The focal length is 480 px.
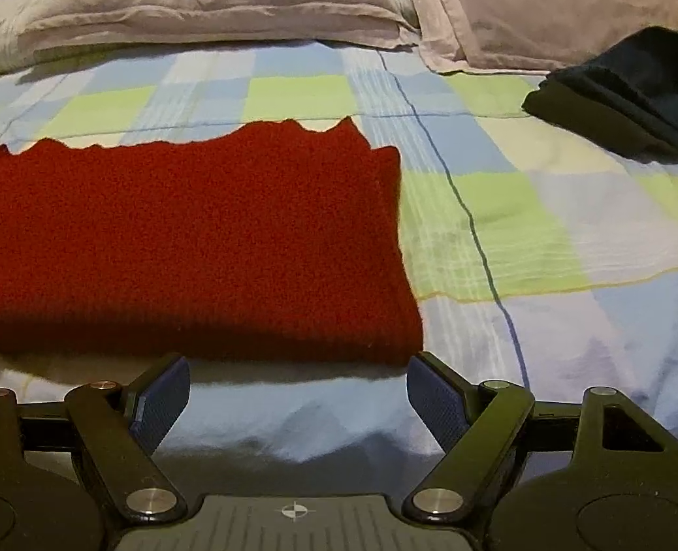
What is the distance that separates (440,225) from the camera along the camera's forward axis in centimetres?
36.5

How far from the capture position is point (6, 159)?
0.379m

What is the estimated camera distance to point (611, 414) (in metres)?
0.083

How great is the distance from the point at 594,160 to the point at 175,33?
69.7cm

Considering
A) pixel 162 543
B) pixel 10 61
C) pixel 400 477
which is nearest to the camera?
pixel 162 543

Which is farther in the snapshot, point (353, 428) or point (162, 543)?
point (353, 428)

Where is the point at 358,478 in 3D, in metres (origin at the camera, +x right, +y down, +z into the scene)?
(0.011, 0.100, 0.222)

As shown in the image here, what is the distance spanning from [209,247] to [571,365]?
0.229m

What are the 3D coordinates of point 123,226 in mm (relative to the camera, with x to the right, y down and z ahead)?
(-145, -32, 303)

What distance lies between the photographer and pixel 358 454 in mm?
225

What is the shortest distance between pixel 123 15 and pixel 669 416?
91.8cm

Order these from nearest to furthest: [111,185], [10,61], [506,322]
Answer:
[506,322] < [111,185] < [10,61]

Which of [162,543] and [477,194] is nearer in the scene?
[162,543]

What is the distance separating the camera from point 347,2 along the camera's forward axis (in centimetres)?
73.4

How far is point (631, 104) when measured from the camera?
50.0 cm

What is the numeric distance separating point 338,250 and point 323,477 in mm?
137

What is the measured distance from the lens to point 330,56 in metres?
0.723

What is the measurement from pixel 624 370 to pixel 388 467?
0.151 metres

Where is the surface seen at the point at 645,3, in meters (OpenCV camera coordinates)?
(0.661, -0.541, 0.739)

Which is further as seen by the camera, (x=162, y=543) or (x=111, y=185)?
(x=111, y=185)

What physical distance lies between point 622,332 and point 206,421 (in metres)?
0.254

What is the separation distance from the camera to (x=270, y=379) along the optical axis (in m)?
0.248

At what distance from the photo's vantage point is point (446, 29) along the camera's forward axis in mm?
717
